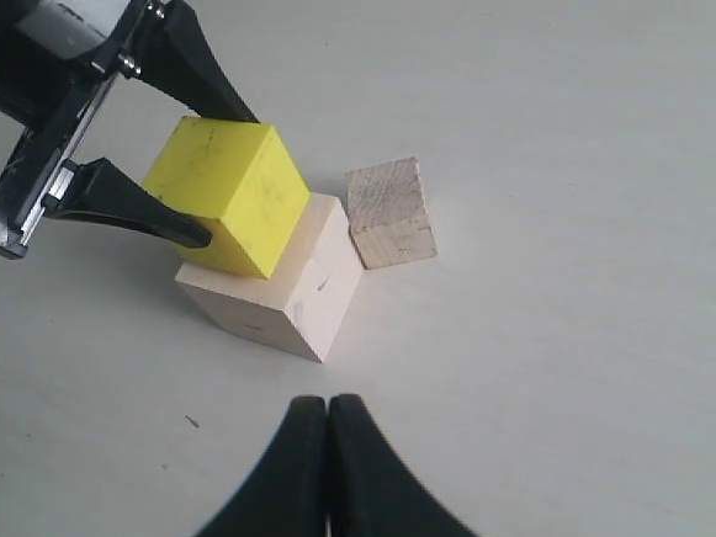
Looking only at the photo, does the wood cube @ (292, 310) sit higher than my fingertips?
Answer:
Yes.
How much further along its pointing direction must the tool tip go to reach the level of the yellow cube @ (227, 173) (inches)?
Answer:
About 7.8in.
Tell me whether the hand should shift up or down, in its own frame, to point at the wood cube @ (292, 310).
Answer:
It's down.
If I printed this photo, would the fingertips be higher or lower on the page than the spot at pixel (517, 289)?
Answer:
In the photo, the fingertips appear lower than the spot at pixel (517, 289).
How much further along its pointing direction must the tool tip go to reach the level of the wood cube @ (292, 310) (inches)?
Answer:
About 8.5in.
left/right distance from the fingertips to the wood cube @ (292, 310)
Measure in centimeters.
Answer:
Close to 1.4cm left.
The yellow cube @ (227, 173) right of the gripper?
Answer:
no
